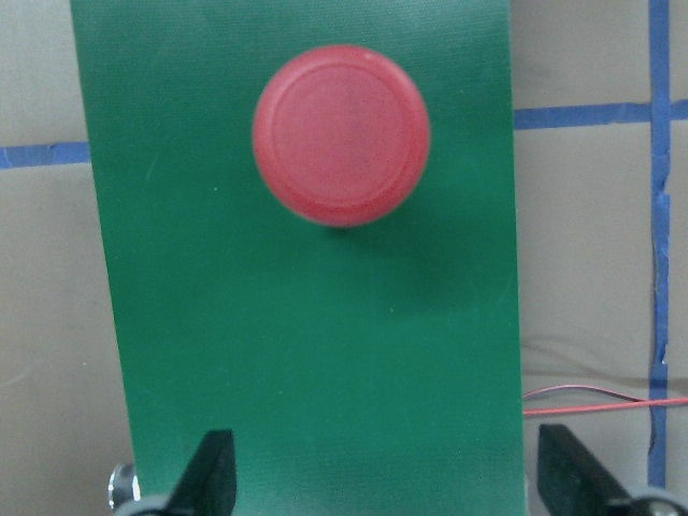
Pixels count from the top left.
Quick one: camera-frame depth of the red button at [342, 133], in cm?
13.5 centimetres
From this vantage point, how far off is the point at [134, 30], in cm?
16.7 centimetres
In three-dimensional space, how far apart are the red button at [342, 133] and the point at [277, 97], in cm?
2.0 centimetres
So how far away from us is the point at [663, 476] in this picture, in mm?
271 millimetres
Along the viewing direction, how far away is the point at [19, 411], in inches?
10.3 inches
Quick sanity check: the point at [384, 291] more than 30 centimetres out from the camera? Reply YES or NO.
NO
